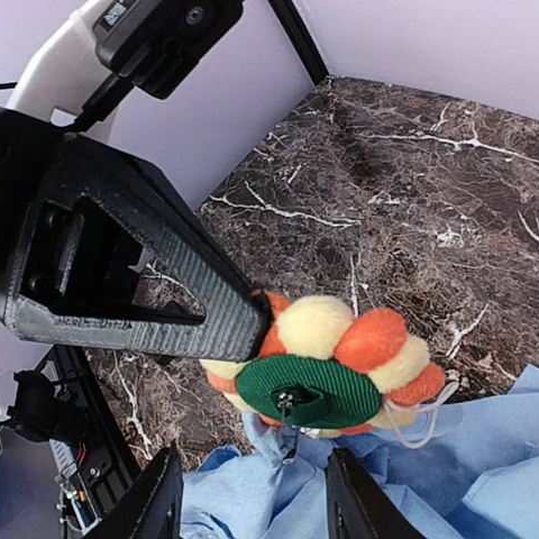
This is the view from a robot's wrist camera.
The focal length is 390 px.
Q1. Quick check: fingertips to the light blue garment located at (498, 474), along the approach axis, how far?
A1. Around 6.5 centimetres to go.

Q2. Needed: the hand-frame displacement taking the fingertips to the orange-yellow flower-shaped brooch located at (328, 371).
A2. Shift 1.8 centimetres right, 2.5 centimetres up and 1.0 centimetres forward.

Q3. For alignment with the light blue garment located at (498, 474), would you move the gripper left or right?
A3. That's right.

Q4. From the wrist camera's point of view, how high or low is the light blue garment located at (498, 474) relative to the gripper's aim?
A4. I'd say 13.3 centimetres down.

